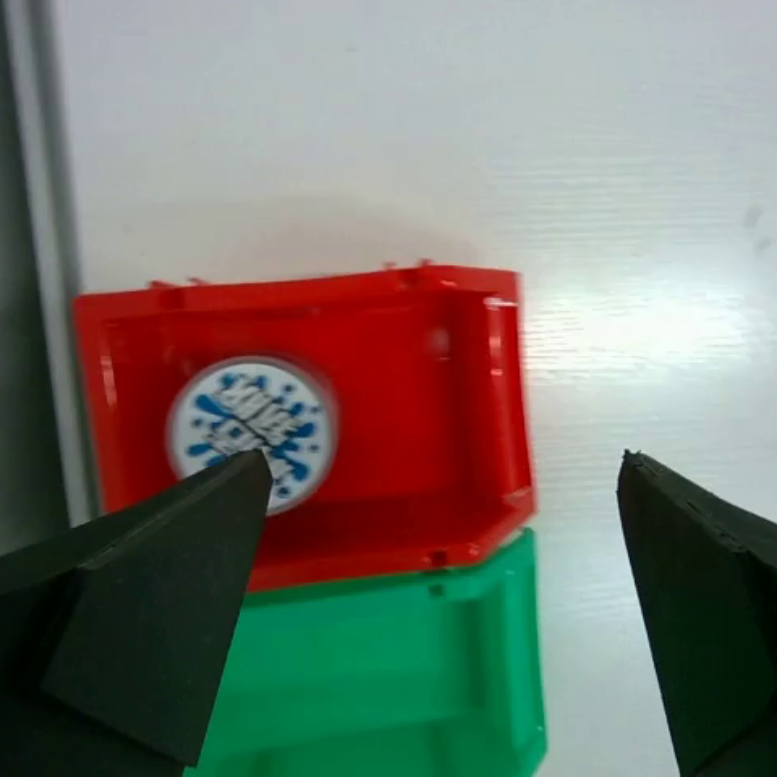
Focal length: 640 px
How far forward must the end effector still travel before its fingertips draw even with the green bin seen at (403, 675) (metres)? 0.019
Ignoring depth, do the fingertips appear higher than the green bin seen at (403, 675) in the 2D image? yes
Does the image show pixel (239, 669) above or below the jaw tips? below
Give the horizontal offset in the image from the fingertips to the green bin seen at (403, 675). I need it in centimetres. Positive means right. -2.6
